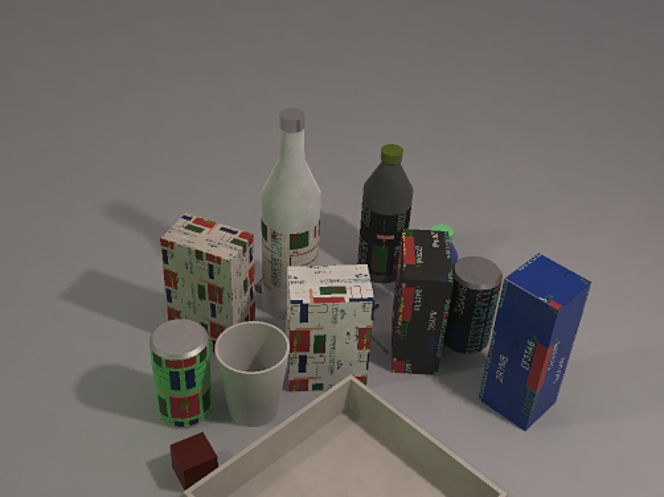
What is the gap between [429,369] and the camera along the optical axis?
3.687ft

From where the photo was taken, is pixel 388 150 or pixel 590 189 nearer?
pixel 388 150

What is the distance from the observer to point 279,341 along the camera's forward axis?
1.037m

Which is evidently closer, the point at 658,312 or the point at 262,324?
the point at 262,324

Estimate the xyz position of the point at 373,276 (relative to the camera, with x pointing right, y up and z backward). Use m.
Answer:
(0.060, -0.041, -1.265)

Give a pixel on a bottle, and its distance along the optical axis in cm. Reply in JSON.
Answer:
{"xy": [384, 216], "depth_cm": 119.5}

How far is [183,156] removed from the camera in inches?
59.57

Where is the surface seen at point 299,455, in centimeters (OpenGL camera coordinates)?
(-3.8, -24.1, -101.7)

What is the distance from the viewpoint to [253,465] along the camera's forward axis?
0.977m

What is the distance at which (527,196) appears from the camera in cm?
146.4

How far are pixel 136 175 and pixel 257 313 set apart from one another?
398 mm

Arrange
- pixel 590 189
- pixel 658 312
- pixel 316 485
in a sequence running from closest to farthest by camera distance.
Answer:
pixel 316 485, pixel 658 312, pixel 590 189

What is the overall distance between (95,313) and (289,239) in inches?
11.64

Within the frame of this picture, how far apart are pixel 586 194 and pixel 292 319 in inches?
26.91

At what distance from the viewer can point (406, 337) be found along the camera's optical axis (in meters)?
1.090

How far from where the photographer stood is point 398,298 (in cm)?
109.2

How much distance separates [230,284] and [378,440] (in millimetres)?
257

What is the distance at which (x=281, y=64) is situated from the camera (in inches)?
71.04

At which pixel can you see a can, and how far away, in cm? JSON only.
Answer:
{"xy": [181, 372], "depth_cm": 98.5}

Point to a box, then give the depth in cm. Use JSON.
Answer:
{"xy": [209, 274], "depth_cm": 105.5}
